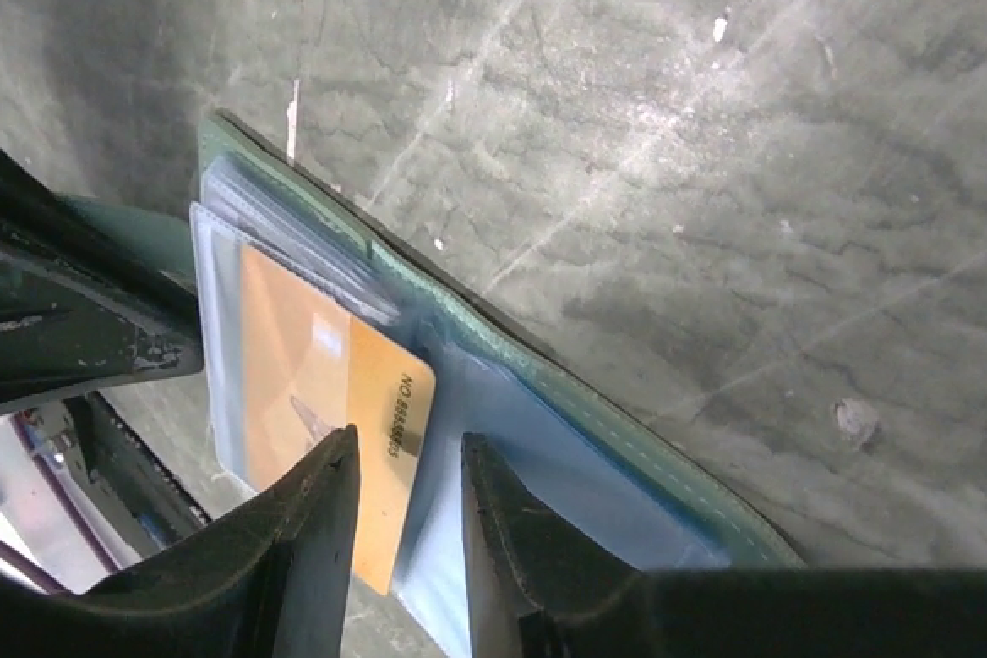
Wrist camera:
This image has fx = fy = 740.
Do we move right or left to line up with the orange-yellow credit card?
left
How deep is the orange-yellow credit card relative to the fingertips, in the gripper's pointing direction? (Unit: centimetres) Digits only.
1.8
